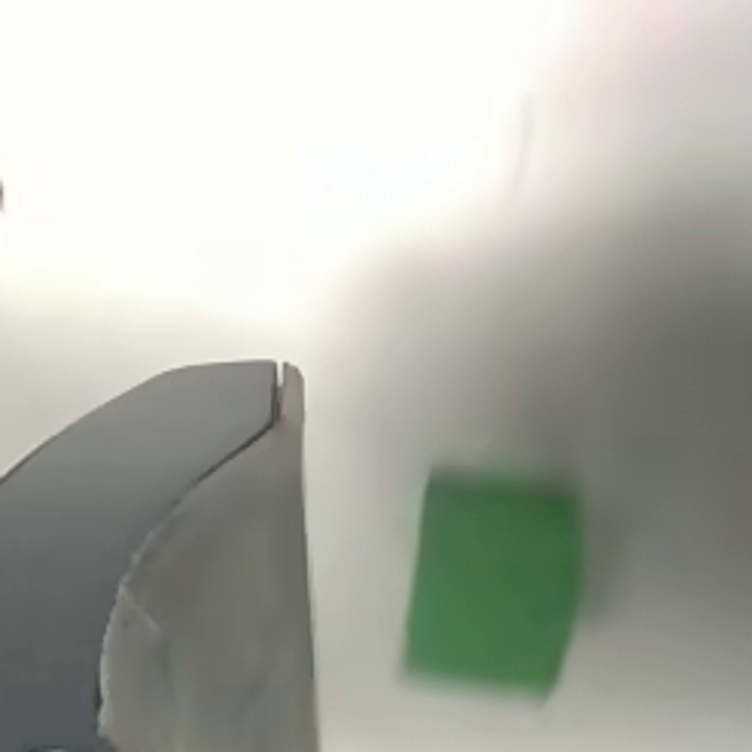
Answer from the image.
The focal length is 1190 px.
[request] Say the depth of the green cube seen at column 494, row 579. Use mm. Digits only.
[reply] 327
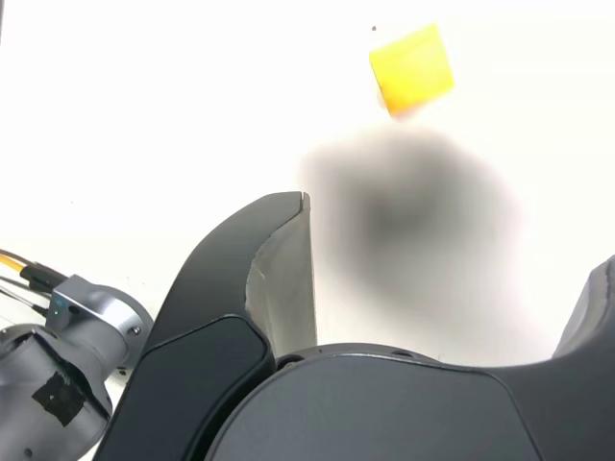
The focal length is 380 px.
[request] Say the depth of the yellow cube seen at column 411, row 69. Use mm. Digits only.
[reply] 235
